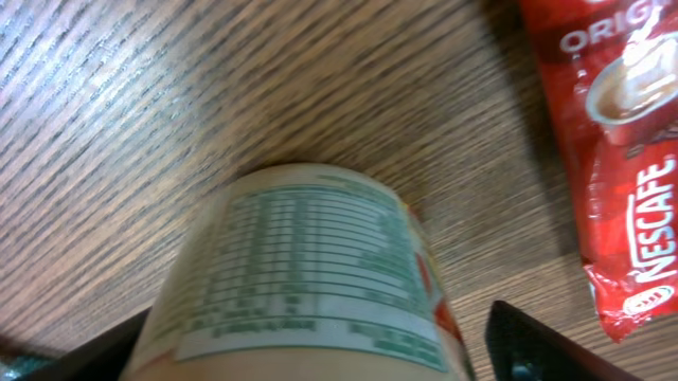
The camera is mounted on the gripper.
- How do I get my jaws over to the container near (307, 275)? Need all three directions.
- left 0.4 centimetres; up 3.4 centimetres; back 2.5 centimetres
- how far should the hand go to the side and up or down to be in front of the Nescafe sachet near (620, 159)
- right 6.5 centimetres; up 4.5 centimetres
